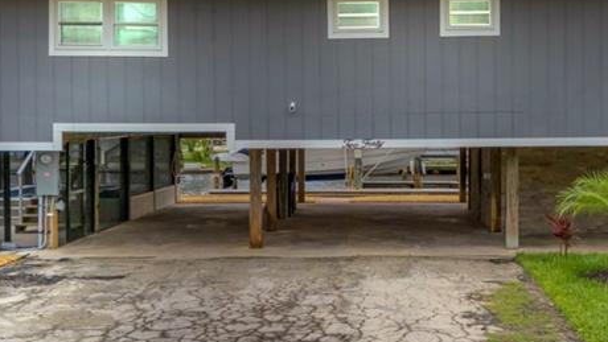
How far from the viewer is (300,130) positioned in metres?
13.1

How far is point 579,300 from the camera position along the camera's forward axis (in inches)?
349

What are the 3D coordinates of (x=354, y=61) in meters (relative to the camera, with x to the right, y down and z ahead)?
(0.87, -1.87, 12.95)

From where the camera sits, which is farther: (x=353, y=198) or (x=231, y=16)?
(x=353, y=198)

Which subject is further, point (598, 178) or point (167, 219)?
point (167, 219)

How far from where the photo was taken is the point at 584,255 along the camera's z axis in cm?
1188

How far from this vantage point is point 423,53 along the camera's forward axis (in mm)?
12799

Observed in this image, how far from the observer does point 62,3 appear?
13247mm

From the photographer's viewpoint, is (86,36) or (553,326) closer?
(553,326)

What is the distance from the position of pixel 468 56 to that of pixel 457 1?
94 centimetres

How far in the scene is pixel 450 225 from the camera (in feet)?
53.5

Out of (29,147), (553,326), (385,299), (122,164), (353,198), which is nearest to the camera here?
(553,326)

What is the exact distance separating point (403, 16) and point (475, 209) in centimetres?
594

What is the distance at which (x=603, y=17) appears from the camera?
1242cm

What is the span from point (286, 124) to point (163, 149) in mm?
8179

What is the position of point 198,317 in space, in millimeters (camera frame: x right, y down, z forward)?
(-1178, 1662, 9021)

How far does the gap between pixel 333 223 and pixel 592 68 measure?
21.6 ft

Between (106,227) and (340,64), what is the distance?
684 cm

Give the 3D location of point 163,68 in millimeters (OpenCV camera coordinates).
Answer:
(-2363, -1763, 13219)

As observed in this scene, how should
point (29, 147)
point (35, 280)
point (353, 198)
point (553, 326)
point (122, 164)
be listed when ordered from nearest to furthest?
point (553, 326)
point (35, 280)
point (29, 147)
point (122, 164)
point (353, 198)

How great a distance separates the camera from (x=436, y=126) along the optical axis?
42.2 feet

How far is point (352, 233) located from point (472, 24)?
4.90m

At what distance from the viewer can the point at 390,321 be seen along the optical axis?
8.58m
